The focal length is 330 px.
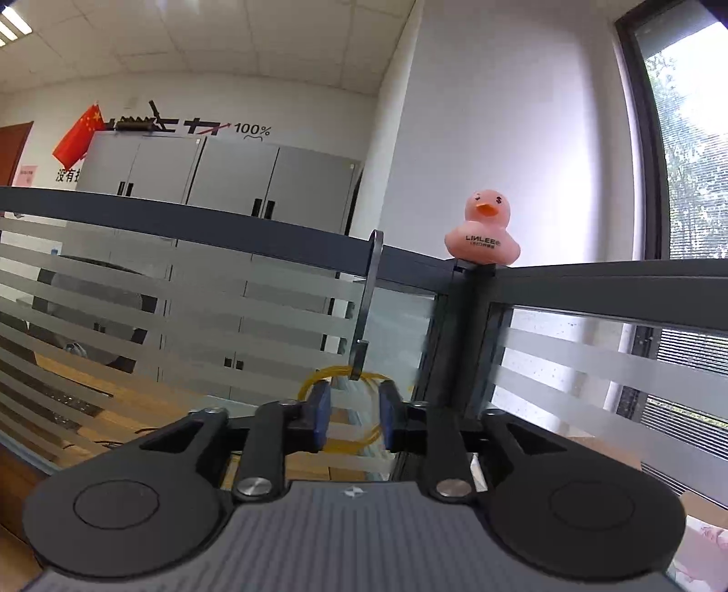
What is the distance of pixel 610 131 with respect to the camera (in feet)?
2.99

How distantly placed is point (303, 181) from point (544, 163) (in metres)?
1.39

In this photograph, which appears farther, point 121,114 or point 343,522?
point 121,114

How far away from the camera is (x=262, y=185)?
191.7 centimetres

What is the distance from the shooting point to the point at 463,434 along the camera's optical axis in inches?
3.30

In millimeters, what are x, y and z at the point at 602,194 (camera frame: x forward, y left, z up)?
(945, -910, 446)

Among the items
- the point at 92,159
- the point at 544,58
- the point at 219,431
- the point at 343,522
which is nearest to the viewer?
the point at 343,522

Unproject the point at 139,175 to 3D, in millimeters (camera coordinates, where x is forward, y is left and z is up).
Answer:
(1847, 1371, 941)

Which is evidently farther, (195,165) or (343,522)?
(195,165)

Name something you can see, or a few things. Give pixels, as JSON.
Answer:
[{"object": "pink rubber duck", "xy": [482, 232]}, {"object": "yellow rubber band", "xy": [318, 375]}, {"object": "metal hook", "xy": [371, 292]}]

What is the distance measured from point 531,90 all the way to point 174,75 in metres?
2.96

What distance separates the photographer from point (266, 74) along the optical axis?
235.9 centimetres

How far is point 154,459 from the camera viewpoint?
0.06 metres

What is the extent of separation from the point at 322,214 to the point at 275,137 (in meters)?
0.99

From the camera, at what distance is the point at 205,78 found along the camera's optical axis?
7.618 feet

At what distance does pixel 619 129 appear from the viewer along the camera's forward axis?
0.88 m

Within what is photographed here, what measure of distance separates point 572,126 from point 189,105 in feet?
9.16

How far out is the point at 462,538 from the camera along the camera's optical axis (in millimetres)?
46
